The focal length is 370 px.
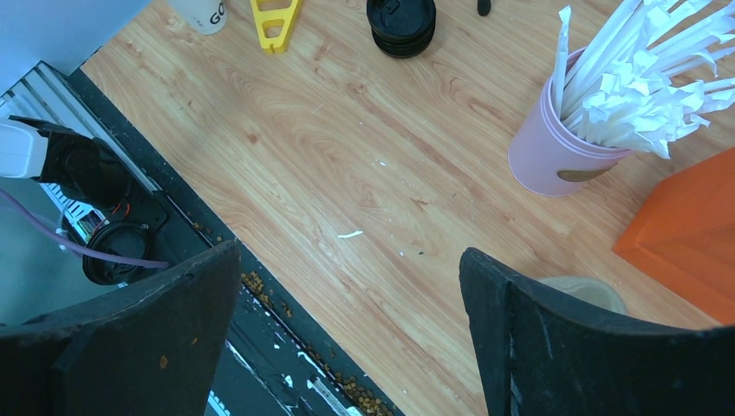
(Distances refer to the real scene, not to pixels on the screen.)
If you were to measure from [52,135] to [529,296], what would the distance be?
0.522 metres

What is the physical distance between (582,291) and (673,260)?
10.0 cm

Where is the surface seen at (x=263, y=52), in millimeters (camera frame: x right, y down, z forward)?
(-160, -244, 589)

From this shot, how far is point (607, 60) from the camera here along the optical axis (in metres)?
0.330

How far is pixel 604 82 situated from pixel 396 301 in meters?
0.320

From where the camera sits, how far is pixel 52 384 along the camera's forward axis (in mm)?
61

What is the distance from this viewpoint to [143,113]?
0.594 meters

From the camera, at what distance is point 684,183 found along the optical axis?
15.36 inches

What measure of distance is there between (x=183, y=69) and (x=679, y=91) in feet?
2.088

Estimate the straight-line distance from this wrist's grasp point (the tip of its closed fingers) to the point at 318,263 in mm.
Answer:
353

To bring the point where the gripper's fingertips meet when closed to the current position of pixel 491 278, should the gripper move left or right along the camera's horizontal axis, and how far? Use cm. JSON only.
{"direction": "right", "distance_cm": 4.3}

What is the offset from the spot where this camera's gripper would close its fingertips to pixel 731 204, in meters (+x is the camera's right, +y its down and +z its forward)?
(0.297, -0.019, 0.143)

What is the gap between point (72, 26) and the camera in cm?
64.9

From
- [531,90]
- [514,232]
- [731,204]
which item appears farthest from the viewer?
[531,90]

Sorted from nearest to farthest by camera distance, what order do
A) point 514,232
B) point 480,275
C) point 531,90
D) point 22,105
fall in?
point 480,275
point 514,232
point 531,90
point 22,105

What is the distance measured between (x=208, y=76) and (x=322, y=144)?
9.12 inches

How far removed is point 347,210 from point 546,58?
13.79 inches

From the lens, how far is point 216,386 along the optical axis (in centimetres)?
47.0

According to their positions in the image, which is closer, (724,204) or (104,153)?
(724,204)

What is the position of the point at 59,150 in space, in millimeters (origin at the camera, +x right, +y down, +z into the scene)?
(-354, -65, 428)

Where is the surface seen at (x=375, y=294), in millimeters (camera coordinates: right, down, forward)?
(15, 112, 473)

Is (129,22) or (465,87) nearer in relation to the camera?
(465,87)

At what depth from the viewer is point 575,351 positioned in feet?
0.217

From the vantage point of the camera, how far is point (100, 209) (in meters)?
0.524

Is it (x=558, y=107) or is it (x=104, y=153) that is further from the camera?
(x=104, y=153)

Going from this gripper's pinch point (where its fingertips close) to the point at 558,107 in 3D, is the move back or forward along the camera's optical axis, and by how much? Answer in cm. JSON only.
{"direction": "forward", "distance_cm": 20.5}

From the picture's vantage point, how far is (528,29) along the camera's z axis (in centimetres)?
53.2
